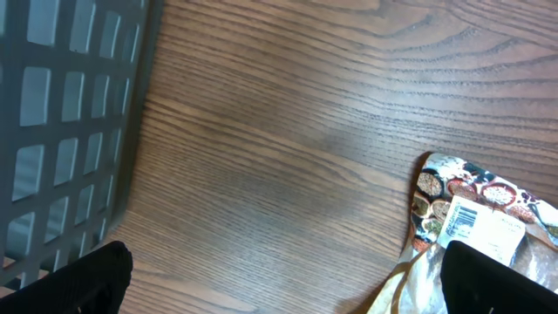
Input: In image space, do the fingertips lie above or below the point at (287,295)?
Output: above
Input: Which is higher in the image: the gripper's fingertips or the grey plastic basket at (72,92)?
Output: the grey plastic basket at (72,92)
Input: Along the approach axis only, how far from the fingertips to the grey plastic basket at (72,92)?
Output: about 7.6 centimetres
